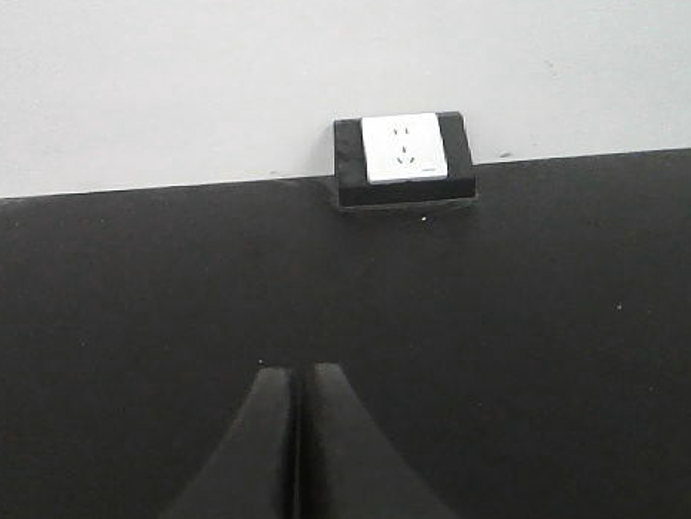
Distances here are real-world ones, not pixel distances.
### The spot at pixel (476, 460) is how far from the spot at pixel (635, 393)?
around 130 mm

### Does the gap between the lens and the spot at pixel (253, 301) exceed 1000 mm?
no

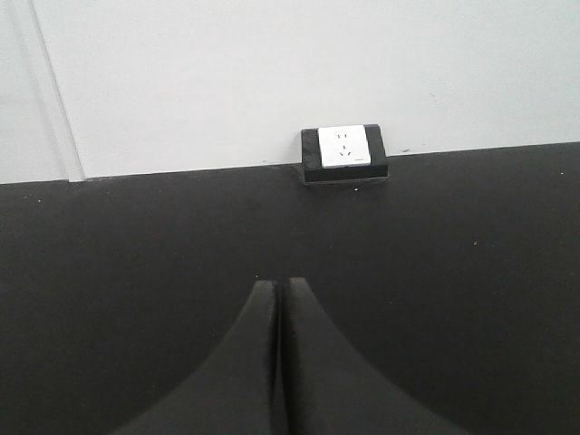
### The spot at pixel (143, 126) is how far from the spot at pixel (571, 110)?
around 786 mm

### Does the gap between the lens and the spot at pixel (327, 223) exceed 2000 mm?
no

